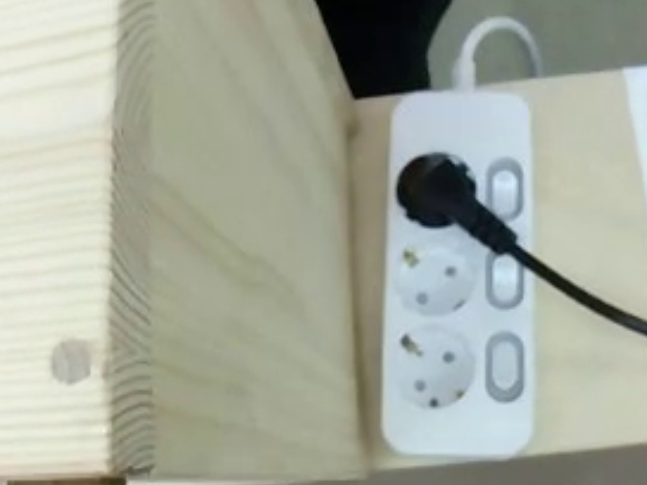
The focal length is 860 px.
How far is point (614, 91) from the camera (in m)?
0.45
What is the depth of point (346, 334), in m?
0.40
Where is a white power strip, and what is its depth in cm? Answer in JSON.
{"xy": [457, 303], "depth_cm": 39.5}
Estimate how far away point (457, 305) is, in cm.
39.5
